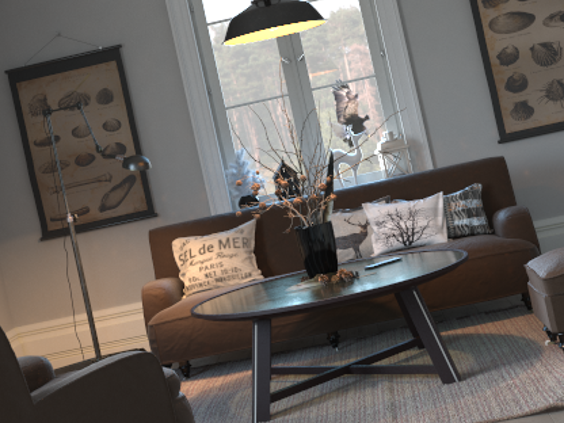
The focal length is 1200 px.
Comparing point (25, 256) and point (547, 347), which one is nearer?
point (547, 347)

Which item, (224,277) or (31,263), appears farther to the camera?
(31,263)

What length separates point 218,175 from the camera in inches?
303

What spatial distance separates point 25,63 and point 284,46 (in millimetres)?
1697

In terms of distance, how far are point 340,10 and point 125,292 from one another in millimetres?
2288

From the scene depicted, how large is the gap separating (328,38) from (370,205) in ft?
4.49

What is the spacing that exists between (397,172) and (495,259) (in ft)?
4.33

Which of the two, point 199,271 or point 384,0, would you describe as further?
point 384,0

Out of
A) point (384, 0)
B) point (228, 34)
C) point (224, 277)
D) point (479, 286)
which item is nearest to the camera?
point (228, 34)

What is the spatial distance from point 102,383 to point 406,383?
1761 millimetres

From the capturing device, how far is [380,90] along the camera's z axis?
7.66 meters

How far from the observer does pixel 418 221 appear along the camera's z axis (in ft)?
22.0

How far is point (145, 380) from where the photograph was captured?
4184 mm

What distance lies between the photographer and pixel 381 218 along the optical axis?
6762mm

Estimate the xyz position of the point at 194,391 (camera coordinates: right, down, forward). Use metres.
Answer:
(-0.45, 0.91, 6.21)

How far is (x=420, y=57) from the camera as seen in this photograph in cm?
759

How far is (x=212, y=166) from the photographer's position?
770 cm

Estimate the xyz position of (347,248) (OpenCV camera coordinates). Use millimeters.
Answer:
(367, 207, 6823)

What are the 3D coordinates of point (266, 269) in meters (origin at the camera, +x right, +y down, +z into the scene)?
(-0.09, 0.33, 7.06)

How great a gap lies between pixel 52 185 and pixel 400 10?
8.21 feet

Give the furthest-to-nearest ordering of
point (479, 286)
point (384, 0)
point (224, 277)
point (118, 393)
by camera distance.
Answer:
point (384, 0)
point (224, 277)
point (479, 286)
point (118, 393)

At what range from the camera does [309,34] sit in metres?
7.66

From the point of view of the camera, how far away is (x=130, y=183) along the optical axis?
7.72 meters
